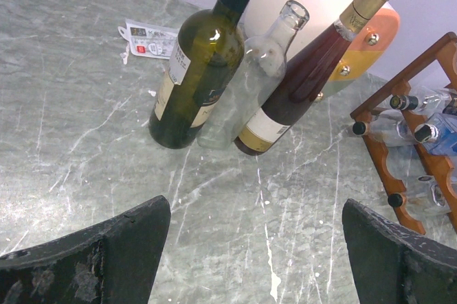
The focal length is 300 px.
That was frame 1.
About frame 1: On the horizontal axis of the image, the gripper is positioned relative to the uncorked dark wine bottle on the left.
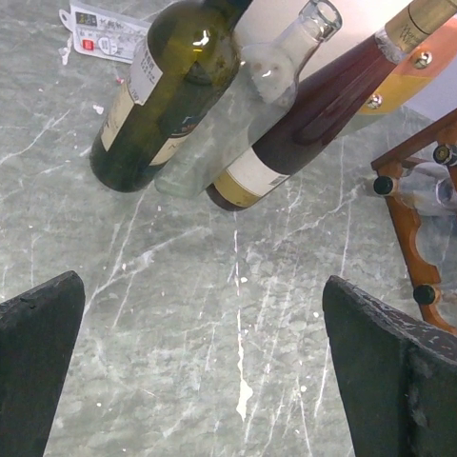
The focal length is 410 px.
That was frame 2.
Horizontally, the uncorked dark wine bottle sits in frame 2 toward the right.
